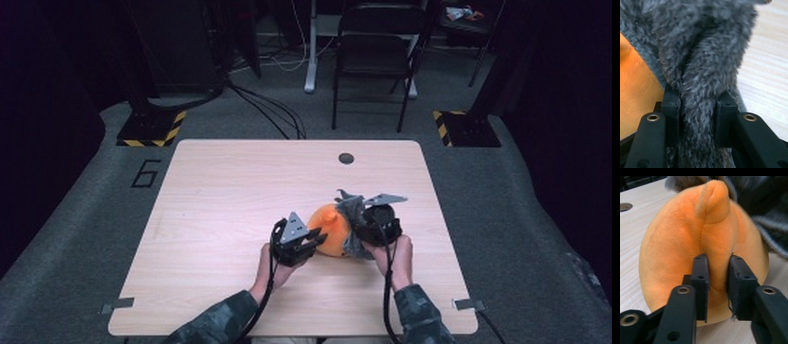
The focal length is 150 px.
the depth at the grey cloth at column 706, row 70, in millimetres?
It's 80 mm away.
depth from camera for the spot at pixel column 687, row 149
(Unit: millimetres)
Somewhere near 81 mm.
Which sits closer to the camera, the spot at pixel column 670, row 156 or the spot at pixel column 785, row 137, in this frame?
The spot at pixel column 670, row 156.
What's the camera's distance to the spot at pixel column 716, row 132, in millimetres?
It's about 81 mm away.
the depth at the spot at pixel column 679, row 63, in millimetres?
Maybe 82 mm.
